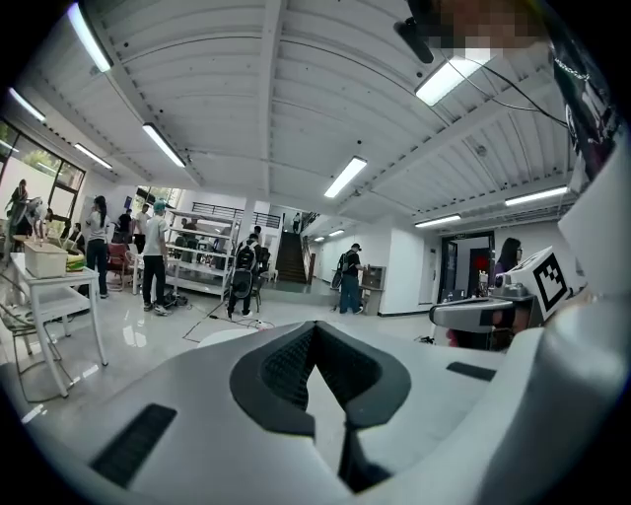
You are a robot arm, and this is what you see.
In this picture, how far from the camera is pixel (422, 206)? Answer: About 3.223 metres from the camera.
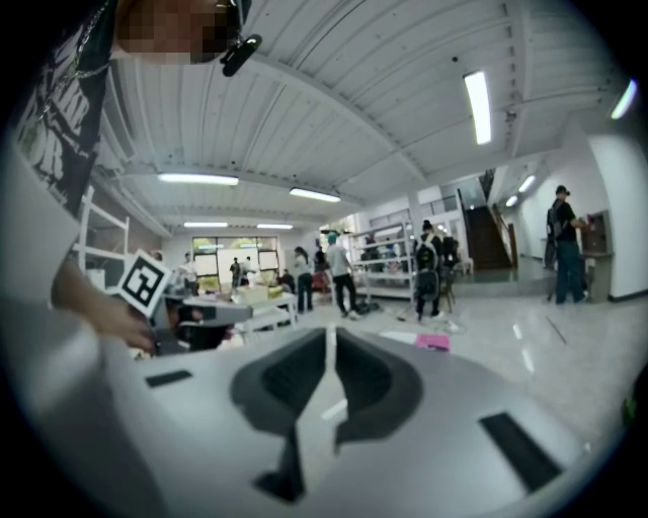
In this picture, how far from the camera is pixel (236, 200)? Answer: About 3.458 metres from the camera.
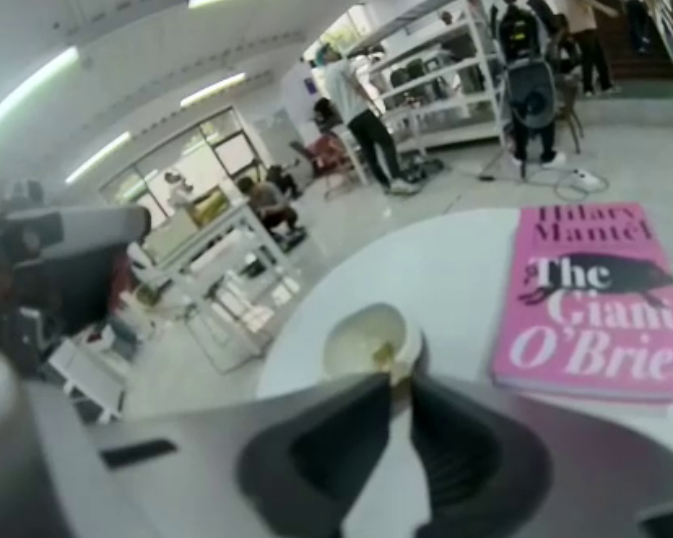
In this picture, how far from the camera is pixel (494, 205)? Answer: About 1.427 metres from the camera.
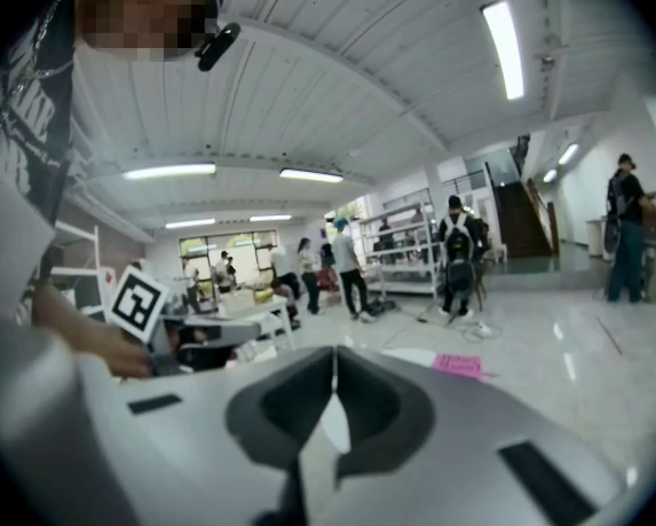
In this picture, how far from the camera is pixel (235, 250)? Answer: About 5.000 metres from the camera.
